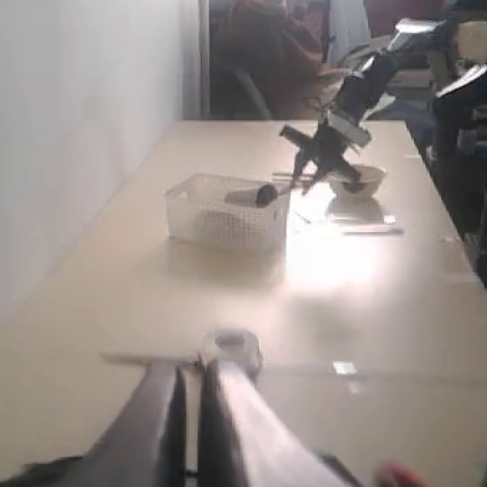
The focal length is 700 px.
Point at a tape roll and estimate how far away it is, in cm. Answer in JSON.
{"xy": [237, 345], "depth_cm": 79.8}
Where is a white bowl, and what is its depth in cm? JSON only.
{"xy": [371, 174], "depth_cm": 129.0}
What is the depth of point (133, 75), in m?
1.441
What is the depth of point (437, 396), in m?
0.742
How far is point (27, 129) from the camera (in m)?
0.942
